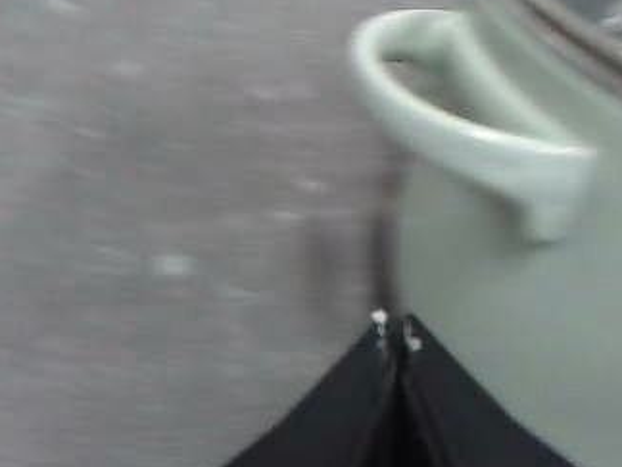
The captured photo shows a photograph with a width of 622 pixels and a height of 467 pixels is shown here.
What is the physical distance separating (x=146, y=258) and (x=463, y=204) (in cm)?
14.0

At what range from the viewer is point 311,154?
1.274 feet

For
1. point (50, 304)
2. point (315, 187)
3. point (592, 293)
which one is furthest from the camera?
point (315, 187)

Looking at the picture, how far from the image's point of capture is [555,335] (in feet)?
0.672

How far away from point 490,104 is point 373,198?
16.7 centimetres

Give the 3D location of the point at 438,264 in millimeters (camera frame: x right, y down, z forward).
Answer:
(36, 9, 246)

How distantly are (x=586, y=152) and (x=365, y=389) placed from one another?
0.310 feet

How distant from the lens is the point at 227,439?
26.4cm

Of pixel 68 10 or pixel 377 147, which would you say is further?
pixel 68 10

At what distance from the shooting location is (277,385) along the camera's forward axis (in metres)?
0.281

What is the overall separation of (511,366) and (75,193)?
0.643 ft

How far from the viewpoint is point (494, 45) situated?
0.207 metres

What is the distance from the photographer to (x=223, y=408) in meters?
0.272

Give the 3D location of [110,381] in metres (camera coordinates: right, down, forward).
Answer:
(-0.060, 0.044, 0.276)

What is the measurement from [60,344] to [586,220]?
0.175m

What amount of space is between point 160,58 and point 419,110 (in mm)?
287

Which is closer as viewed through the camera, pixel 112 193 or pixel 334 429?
pixel 334 429

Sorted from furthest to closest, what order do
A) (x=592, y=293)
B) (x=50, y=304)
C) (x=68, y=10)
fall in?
(x=68, y=10), (x=50, y=304), (x=592, y=293)

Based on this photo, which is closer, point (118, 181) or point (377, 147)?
point (118, 181)

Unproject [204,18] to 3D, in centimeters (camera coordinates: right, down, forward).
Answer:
(-6.0, -12.1, 48.8)

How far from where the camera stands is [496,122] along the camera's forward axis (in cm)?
19.7

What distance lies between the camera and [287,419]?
0.328 ft

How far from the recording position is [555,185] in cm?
18.1
